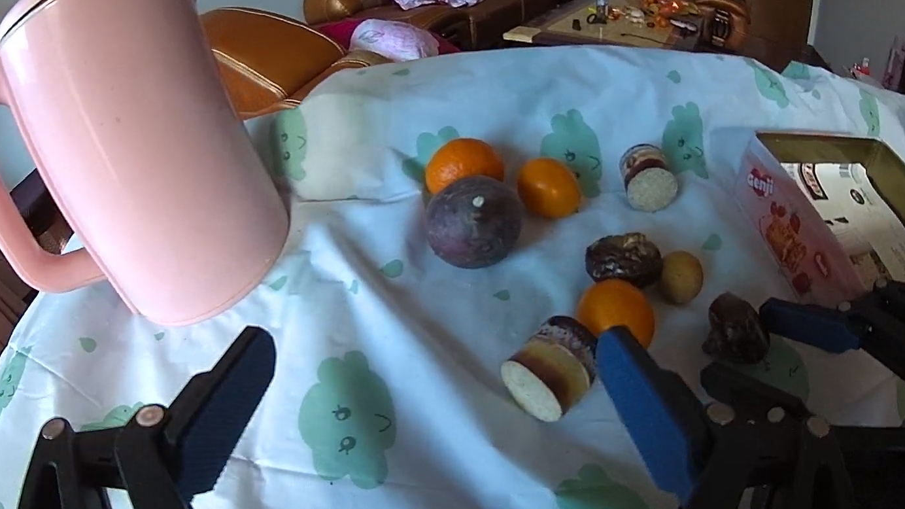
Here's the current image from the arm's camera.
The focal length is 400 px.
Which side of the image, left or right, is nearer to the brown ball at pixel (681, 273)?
right
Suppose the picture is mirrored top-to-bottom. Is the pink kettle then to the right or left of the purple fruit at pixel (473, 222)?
left
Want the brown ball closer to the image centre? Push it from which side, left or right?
right
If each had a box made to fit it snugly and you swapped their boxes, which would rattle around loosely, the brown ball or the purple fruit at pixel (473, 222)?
the brown ball
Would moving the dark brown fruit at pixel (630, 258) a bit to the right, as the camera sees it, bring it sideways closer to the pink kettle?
no
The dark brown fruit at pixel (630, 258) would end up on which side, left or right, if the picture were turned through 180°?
left
